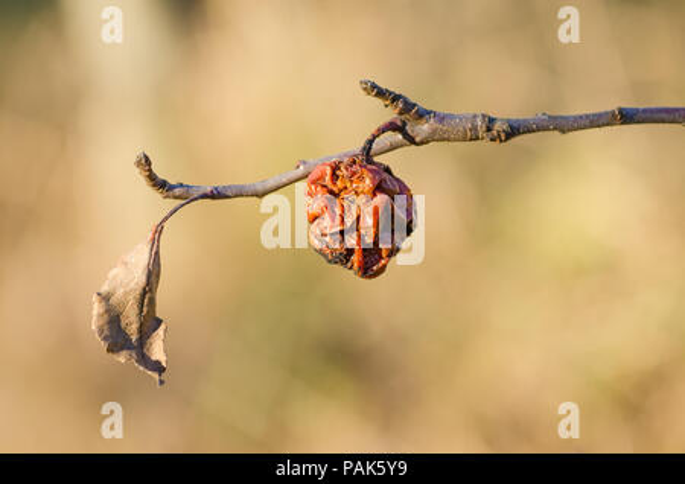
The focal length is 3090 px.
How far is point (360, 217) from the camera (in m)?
0.942
